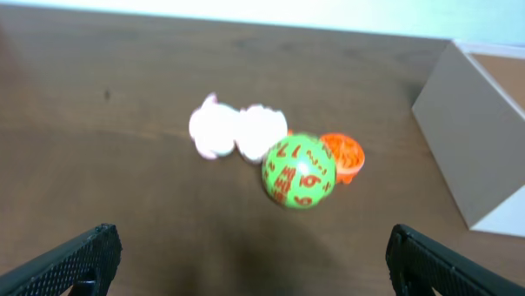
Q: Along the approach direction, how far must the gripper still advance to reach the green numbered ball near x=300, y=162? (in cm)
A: Approximately 12.4 cm
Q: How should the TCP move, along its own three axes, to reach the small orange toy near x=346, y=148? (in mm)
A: 100 mm to the right; 63 mm down; 185 mm forward
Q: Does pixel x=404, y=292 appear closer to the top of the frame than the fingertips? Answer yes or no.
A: No
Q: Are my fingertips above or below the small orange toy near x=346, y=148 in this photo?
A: Below
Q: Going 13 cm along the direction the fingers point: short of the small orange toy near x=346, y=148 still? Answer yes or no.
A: Yes
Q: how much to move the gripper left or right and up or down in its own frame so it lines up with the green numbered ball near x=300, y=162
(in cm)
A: 4.2 cm to the right; 4.4 cm down
